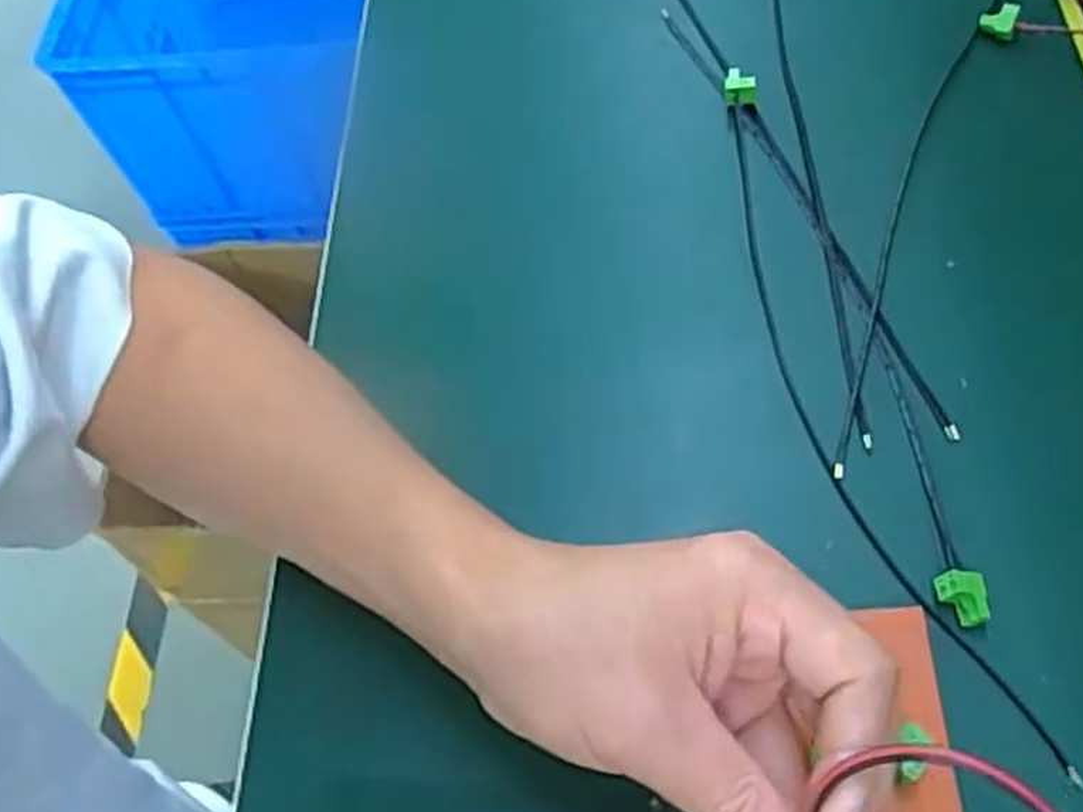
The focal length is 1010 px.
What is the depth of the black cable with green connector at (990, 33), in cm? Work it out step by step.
Endpoints: (1018, 1), (852, 387)
True size ≈ 19.8 cm
Size in pixels = √((1018 − 852)² + (387 − 1)²) = 420 px
Depth = focal length × true size / size in pixels = 1010 × 19.8 / 420 = 47.6 cm
